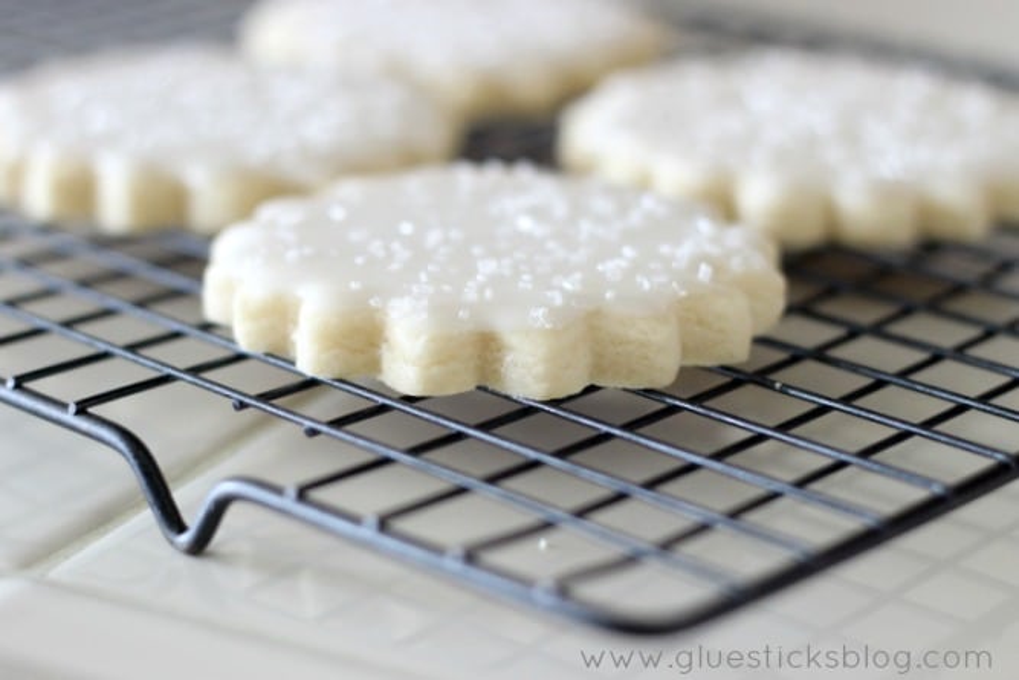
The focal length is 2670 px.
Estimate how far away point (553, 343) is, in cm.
32.9
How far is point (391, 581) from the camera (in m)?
0.307
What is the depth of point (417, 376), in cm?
33.1
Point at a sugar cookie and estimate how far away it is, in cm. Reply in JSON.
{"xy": [492, 283], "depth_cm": 34.0}
